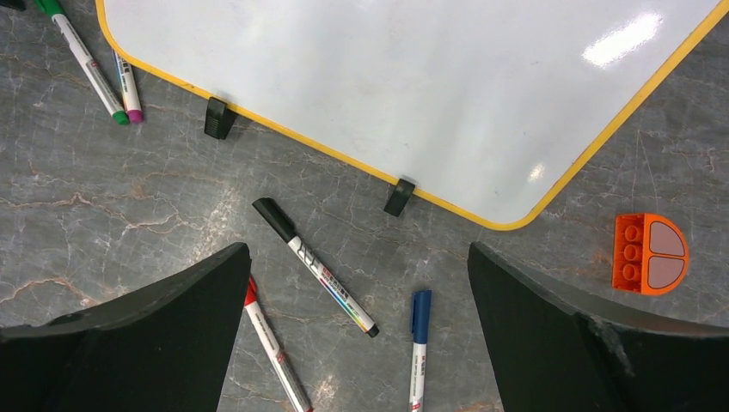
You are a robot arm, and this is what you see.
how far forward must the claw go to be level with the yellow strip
9.8 cm
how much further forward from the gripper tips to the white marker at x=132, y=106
16.2 cm
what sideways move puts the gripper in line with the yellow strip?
16.0 cm to the right
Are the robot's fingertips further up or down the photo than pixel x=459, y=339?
up
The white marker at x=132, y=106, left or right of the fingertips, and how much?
17.9 cm to the left
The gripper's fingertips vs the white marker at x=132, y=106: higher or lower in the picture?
lower
